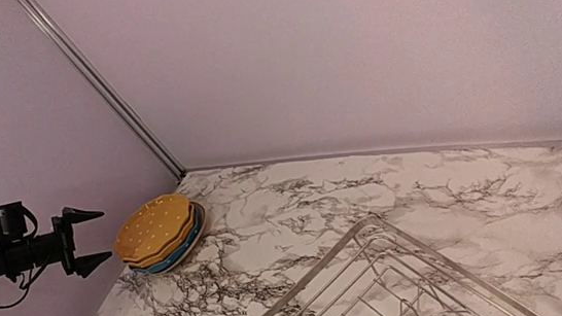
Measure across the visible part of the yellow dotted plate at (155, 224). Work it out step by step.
Real size: about 18.8 cm
Edge pixels: (120, 255), (186, 199)
Size in the image = sqrt((186 - 120)^2 + (255 - 199)^2) = 87 px
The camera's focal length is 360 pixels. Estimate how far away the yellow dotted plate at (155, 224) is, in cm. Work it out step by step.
Depth = focal length * real size / size in the image = 360 * 18.8 / 87 = 77.8 cm
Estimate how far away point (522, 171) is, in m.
0.40
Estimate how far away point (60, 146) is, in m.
0.81
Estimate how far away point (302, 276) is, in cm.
53.1
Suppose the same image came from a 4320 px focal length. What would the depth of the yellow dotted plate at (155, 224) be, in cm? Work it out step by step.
Depth = focal length * real size / size in the image = 4320 * 18.8 / 87 = 933.5 cm
